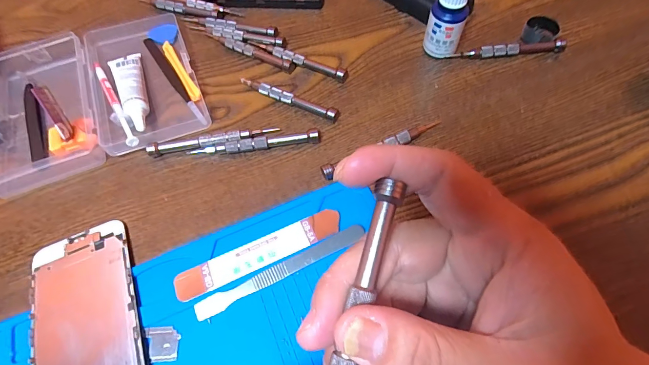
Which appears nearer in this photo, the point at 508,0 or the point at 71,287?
the point at 71,287

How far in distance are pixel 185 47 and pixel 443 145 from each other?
0.862 ft

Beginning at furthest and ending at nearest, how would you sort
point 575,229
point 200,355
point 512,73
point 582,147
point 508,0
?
point 508,0 → point 512,73 → point 582,147 → point 575,229 → point 200,355

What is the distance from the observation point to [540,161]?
0.876ft

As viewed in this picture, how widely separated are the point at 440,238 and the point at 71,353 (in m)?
0.228

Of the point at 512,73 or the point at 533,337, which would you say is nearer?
the point at 533,337

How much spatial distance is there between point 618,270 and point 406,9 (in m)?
0.283

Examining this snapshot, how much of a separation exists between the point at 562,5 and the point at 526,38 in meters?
0.070

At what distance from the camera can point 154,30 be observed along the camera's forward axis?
0.351 meters

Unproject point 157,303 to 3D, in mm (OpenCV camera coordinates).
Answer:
(-109, 79, 229)

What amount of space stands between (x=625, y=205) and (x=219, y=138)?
30.2cm

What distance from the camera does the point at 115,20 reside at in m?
0.370

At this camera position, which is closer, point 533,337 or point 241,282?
point 533,337

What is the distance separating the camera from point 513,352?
0.110 meters

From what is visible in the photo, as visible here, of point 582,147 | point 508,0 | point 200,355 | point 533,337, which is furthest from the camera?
point 508,0

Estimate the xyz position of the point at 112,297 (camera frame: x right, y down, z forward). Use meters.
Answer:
(-0.137, 0.075, 0.228)

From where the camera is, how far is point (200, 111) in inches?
11.85

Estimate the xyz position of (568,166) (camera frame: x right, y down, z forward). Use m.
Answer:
(0.183, -0.012, 0.264)

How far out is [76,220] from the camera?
0.264 metres

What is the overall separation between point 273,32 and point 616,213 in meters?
0.316

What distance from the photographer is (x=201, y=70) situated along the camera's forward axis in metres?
0.331

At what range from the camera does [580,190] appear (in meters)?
0.253

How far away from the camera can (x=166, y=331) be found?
221mm
